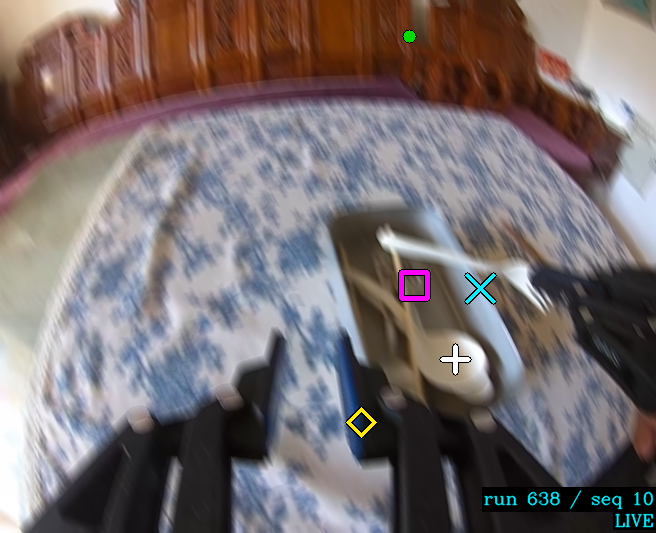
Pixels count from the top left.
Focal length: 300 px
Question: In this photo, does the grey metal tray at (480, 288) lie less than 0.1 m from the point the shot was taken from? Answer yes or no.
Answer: no

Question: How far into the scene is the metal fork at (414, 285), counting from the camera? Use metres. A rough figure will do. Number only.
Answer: 0.27

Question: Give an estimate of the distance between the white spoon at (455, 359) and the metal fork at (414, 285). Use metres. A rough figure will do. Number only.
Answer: 0.08

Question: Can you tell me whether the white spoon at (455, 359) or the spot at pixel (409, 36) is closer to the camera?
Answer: white spoon at (455, 359)

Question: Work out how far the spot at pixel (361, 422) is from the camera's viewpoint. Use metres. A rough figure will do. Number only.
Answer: 0.07

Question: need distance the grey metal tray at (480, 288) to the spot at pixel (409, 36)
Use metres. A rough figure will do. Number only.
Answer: 1.32

